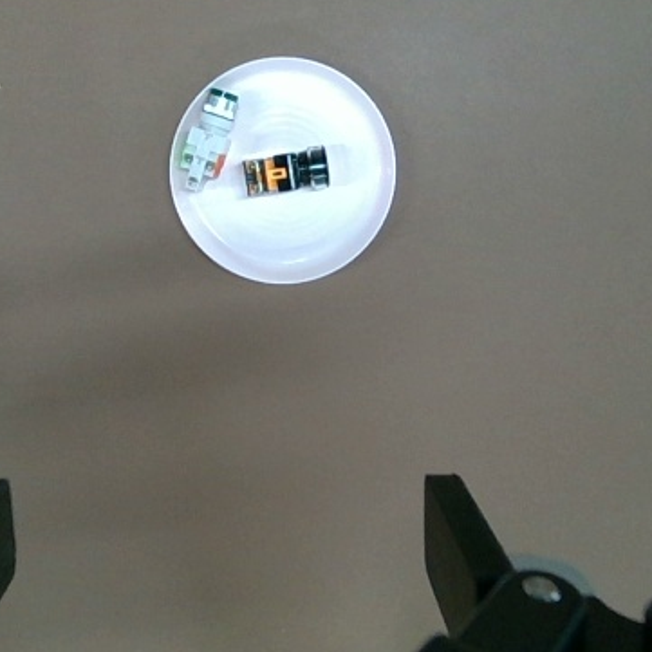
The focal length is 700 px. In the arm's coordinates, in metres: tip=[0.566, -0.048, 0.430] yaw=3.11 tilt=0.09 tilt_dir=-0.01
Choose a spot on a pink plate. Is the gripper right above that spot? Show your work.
Pink plate: pixel (288, 251)
Going straight down, the gripper lands at: (291, 245)
Gap right in the image ≈ -0.003 m
Gap up in the image ≈ -0.005 m
Image right, in the arm's axes = (cos(yaw), sin(yaw)) = (cos(3.11), sin(3.11)) = (-1.000, 0.032)
Image up, in the arm's axes = (-sin(yaw), cos(yaw)) = (-0.032, -1.000)
Move = gap right × image right + gap up × image up = -0.003 × (-1.000, 0.032) + (-0.005) × (-0.032, -1.000) = (0.003, 0.005) m
New position = tip + move = (0.566, -0.048) + (0.003, 0.005) = (0.569, -0.043) m
Length of the move = √(0.003² + 0.005²) = 0.006 m
Lined up (within 0.02 m)? 0.006 < 0.02, so yes
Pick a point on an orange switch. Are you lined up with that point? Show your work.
Orange switch: pixel (288, 172)
Going straight down, the gripper lands at: (291, 245)
Gap right in the image ≈ -0.002 m
Gap up in the image ≈ 0.063 m
Image right, in the arm's axes = (cos(yaw), sin(yaw)) = (cos(3.11), sin(3.11)) = (-1.000, 0.032)
Image up, in the arm's axes = (-sin(yaw), cos(yaw)) = (-0.032, -1.000)
Move = gap right × image right + gap up × image up = -0.002 × (-1.000, 0.032) + 0.063 × (-0.032, -1.000) = (0.000, -0.063) m
New position = tip + move = (0.566, -0.048) + (0.000, -0.063) = (0.566, -0.111) m
Length of the move = √(0.000² + (-0.063)²) = 0.063 m
Lined up (within 0.02 m)? 0.063 ≥ 0.02, so no
